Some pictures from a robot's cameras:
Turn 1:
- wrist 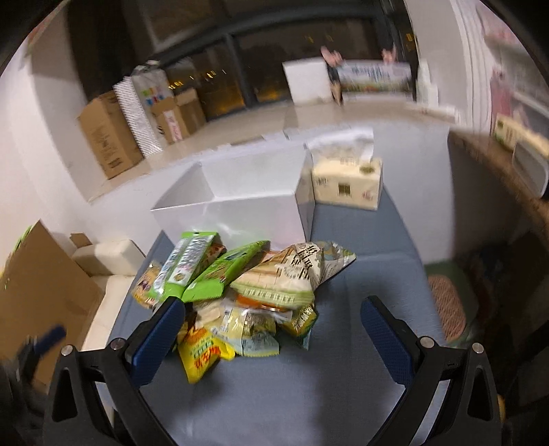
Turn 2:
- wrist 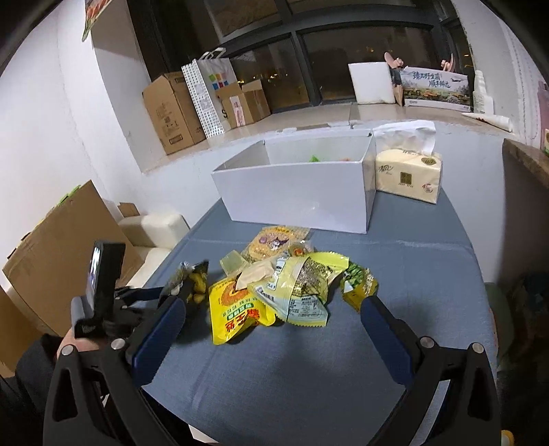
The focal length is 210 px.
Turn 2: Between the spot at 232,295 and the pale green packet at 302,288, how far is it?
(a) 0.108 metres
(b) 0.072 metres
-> (a)
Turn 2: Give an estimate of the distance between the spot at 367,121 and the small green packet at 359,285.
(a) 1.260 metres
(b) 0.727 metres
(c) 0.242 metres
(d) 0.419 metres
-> (d)
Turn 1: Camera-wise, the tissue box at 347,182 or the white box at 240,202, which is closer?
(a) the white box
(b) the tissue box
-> (a)
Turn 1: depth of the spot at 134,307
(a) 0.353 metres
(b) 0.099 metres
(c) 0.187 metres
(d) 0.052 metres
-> (a)
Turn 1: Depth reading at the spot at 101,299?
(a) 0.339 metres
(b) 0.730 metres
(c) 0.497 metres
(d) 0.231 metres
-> (b)
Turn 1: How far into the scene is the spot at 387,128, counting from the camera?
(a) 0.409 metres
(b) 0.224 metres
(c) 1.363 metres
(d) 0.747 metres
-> (a)
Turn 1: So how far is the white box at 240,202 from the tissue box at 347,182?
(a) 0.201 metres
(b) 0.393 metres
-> (a)
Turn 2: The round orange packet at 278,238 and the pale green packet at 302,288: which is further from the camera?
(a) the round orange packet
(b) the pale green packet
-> (a)
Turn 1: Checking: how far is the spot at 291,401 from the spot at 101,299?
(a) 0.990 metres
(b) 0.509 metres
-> (a)
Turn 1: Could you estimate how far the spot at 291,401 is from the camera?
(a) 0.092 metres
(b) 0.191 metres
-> (b)
